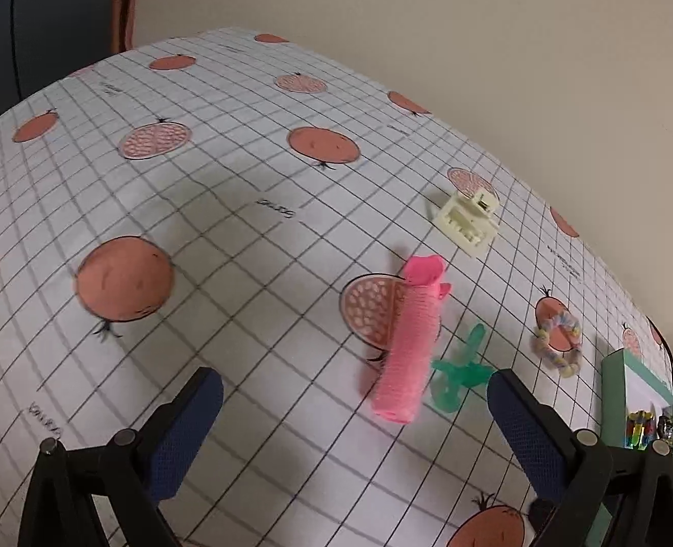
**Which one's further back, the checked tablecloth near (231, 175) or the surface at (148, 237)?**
The checked tablecloth near (231, 175).

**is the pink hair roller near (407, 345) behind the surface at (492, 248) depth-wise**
No.

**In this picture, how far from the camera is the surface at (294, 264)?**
20.6 centimetres.

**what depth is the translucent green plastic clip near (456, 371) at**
19.4 centimetres.

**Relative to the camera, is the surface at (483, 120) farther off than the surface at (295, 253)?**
Yes.

